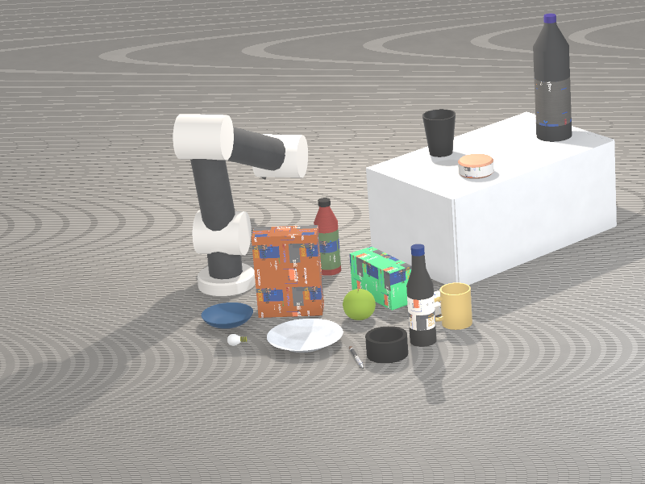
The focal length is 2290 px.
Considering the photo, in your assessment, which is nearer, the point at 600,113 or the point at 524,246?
the point at 524,246

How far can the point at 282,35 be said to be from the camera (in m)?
7.382

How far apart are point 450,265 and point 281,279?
1.349ft

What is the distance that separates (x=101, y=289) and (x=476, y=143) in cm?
99.4

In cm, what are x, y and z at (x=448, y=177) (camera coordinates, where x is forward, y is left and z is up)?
(545.8, -30.1, 15.5)

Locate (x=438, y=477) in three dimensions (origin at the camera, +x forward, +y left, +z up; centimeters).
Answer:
(455.5, -23.0, -46.8)

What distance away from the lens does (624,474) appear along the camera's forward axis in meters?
4.509

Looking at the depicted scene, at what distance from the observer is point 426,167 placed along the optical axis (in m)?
5.529

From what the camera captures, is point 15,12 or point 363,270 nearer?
point 363,270

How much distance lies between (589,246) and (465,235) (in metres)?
0.383

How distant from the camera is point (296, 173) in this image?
18.287ft

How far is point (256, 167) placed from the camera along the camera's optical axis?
5.542 meters

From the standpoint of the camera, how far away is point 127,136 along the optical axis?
6.582 m

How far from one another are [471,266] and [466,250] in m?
0.047

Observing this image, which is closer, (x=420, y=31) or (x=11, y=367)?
(x=11, y=367)

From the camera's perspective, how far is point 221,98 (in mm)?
6845

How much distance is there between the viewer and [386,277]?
5300 mm
